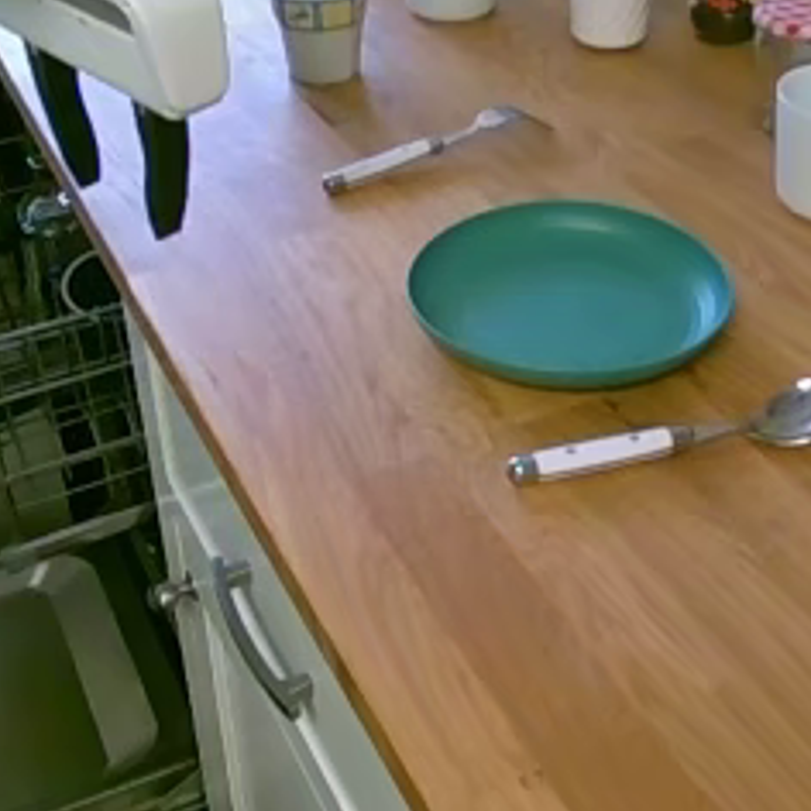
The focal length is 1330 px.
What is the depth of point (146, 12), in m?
0.64
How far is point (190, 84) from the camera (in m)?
0.67
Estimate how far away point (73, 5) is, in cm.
70.0
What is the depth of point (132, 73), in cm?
68.5
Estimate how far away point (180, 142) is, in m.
0.73
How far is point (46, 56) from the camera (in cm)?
76.6
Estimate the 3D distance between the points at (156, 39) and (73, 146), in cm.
17.9
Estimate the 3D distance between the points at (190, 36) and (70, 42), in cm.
9.8
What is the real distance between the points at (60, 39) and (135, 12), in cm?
10.6
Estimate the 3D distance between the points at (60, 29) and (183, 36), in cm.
10.5
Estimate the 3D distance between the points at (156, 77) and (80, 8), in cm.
7.2
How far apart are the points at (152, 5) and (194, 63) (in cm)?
3.7
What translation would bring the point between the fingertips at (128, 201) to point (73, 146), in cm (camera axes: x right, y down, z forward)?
-3.4, -3.3, 0.4
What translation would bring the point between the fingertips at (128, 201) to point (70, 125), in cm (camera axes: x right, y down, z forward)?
-3.4, -4.5, -0.3
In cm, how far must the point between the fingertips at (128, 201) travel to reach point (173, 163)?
7.3
